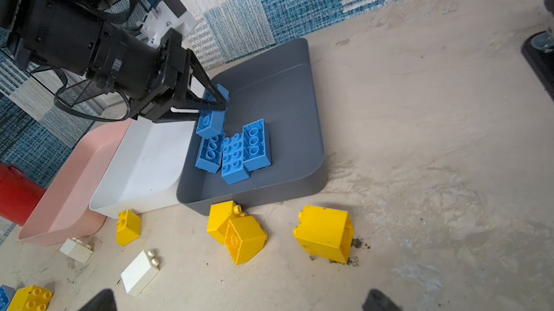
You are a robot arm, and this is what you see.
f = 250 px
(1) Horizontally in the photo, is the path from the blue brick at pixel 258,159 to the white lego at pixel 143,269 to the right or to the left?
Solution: Left.
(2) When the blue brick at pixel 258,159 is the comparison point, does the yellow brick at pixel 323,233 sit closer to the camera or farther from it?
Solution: Closer.
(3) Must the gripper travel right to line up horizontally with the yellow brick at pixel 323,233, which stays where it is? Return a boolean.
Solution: True
